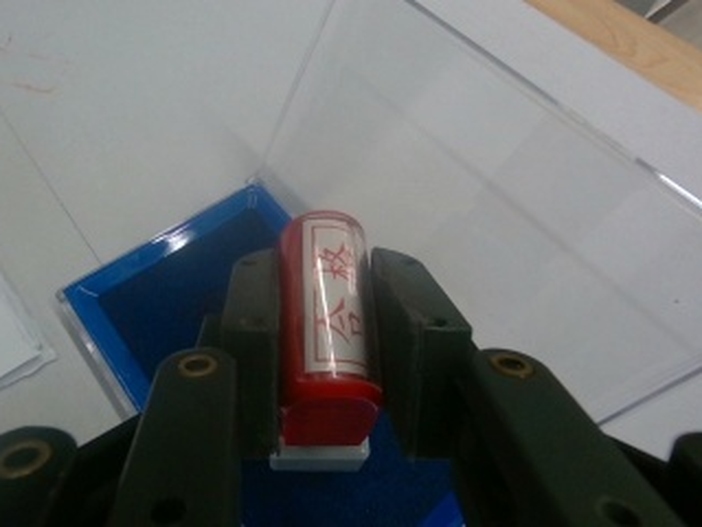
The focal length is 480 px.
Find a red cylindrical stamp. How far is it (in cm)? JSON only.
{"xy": [332, 396], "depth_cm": 8.3}
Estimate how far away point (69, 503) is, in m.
0.056
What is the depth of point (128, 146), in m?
0.215
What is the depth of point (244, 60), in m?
0.251
